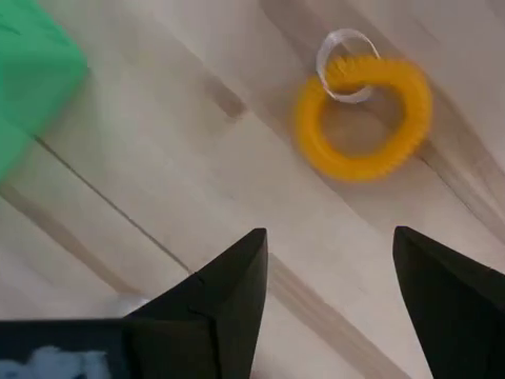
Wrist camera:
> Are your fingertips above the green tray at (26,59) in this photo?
no
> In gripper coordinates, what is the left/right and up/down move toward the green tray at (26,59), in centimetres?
left: 9.7 and up: 5.6
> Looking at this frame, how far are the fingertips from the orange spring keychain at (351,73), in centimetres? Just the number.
6.3
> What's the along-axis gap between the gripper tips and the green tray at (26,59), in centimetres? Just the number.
1.6
